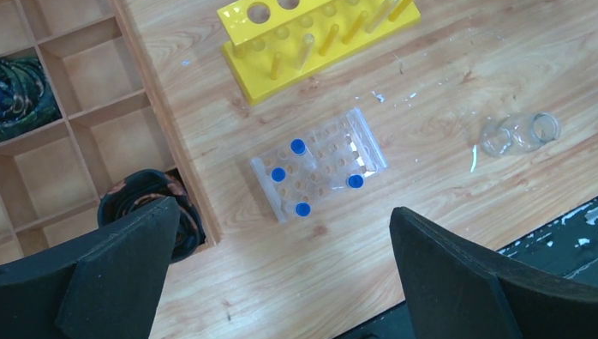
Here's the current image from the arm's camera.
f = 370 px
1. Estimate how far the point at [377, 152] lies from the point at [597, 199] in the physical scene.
303 mm
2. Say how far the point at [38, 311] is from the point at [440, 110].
459 mm
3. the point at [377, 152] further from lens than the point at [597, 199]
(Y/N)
N
